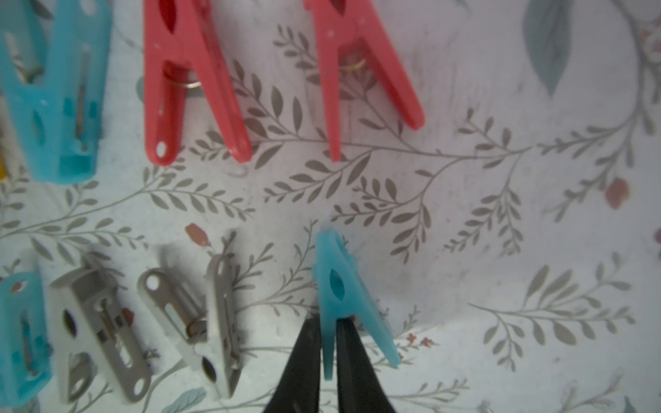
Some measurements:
1. i need the depth for the spot at (162, 186)
[centimetres] Roughly is fine.
About 9 cm.
2. How far into the scene is the spot at (232, 13), counting from the camera, in centimetres? Roughly is fine.
About 7 cm.
3. Give me the depth of the teal clothespin at pixel (336, 286). [centimetres] Roughly is fine.
About 8 cm.
4. Which one is more in the foreground, the spot at (174, 50) or the spot at (276, 273)?
The spot at (174, 50).
5. I'd like the distance from the camera to the spot at (357, 121). [centimetres] Roughly is fine.
About 8 cm.
6. Let me check the distance from the spot at (162, 186) to the spot at (276, 273). [centimetres] Roughly is fine.
About 5 cm.
7. Is the camera more than 6 cm away from the spot at (239, 245)?
Yep.
8. the camera and the spot at (470, 75) less than 20 cm apart?
Yep.
